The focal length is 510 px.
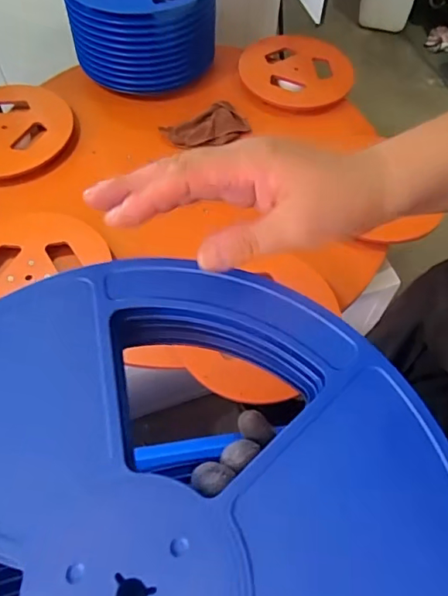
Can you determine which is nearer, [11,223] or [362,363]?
[362,363]

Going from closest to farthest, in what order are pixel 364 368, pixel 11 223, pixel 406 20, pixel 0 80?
1. pixel 364 368
2. pixel 11 223
3. pixel 0 80
4. pixel 406 20

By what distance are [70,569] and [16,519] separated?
3.5 cm

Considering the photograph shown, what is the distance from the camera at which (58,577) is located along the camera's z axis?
246 millimetres

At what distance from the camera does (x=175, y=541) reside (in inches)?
9.85

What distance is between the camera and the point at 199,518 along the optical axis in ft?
0.829

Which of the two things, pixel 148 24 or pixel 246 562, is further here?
pixel 148 24

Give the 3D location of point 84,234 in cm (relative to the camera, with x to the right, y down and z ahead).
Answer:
(-25.1, -11.8, 91.1)

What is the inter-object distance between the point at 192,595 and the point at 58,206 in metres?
0.807

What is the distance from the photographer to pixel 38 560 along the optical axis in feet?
0.818

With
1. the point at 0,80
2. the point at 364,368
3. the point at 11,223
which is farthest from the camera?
the point at 0,80

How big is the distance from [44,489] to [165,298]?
0.111m

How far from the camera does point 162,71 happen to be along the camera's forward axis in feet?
3.636

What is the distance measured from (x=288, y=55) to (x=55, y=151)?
622mm

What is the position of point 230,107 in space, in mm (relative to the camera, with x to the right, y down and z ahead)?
(16, -437, 1114)

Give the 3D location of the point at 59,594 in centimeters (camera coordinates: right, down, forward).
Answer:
(-7.3, 13.0, 24.3)

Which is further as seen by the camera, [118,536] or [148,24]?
[148,24]

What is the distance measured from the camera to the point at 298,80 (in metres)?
1.161

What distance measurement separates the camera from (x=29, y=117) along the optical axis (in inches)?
42.15

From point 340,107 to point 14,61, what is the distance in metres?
0.886

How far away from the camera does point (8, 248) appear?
0.891m

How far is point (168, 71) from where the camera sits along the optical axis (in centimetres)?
110.8

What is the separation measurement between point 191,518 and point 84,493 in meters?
0.053
